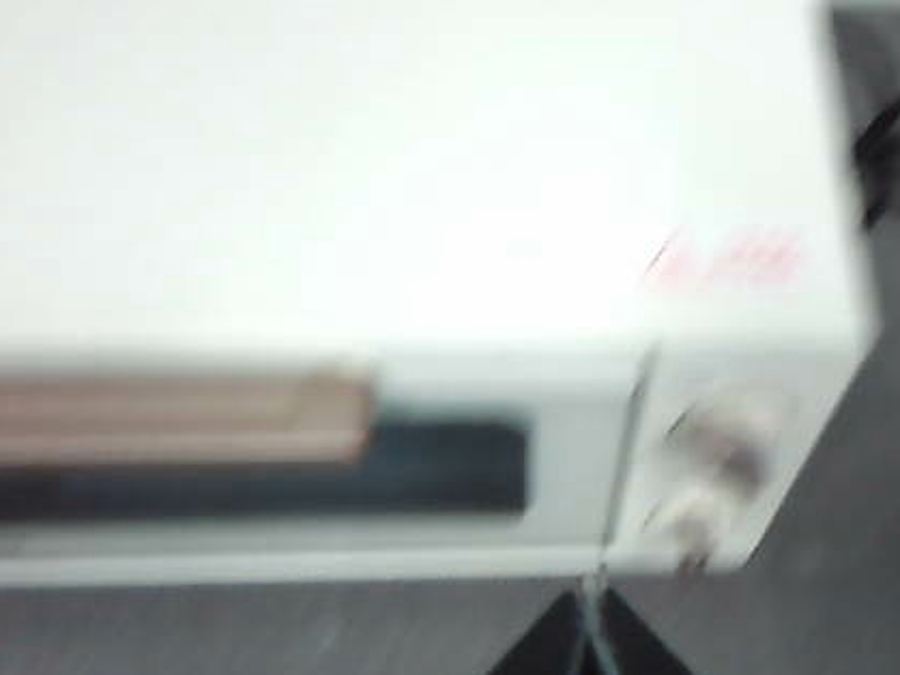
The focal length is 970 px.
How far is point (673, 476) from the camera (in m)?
0.350
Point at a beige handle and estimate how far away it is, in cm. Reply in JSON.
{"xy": [127, 415], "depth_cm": 26.6}
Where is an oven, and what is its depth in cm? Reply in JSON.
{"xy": [359, 153], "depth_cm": 29.5}
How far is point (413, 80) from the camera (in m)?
0.310
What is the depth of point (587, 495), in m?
0.372
